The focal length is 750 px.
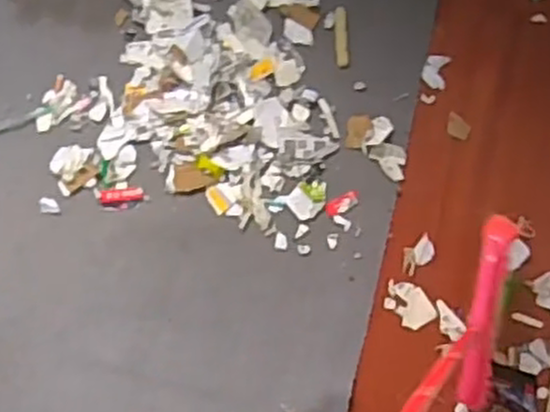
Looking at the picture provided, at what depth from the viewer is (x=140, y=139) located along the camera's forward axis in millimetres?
1420

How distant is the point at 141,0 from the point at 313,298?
25.84 inches

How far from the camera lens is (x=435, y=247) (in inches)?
54.65

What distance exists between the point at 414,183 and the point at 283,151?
25.3 cm

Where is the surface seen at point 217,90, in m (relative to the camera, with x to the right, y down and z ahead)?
(-0.108, -0.219, 1.413)

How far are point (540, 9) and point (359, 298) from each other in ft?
2.137

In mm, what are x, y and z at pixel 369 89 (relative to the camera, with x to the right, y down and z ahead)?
(181, -222, 1415)

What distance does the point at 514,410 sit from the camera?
52.55 inches

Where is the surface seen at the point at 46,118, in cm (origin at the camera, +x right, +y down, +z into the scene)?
(-42.9, -16.6, 141.9)

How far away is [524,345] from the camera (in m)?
1.362

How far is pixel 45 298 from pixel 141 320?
0.596 ft

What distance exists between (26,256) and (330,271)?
56.1 centimetres

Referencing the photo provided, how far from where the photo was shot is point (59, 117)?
1424 millimetres

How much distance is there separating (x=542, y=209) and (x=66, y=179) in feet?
2.894

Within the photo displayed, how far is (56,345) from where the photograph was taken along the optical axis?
1.404 meters

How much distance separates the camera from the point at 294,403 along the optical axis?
4.507 feet

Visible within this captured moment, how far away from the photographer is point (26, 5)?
145.1 cm

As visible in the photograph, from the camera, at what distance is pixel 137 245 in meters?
1.411
